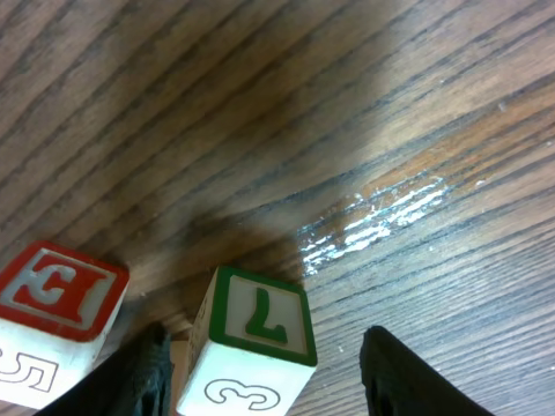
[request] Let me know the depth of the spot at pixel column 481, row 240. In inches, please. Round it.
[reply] 4 inches
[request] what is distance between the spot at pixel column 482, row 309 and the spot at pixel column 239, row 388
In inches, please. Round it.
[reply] 3 inches
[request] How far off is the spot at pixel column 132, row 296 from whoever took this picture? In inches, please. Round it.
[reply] 5 inches
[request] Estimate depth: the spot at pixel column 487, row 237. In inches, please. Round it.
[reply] 4 inches
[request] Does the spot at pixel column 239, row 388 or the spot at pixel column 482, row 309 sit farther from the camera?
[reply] The spot at pixel column 482, row 309
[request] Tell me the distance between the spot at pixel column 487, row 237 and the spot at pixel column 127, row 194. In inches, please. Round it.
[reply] 4 inches
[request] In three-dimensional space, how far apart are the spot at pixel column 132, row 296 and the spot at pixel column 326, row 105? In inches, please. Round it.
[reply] 3 inches
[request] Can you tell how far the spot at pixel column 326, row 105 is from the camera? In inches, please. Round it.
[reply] 4 inches
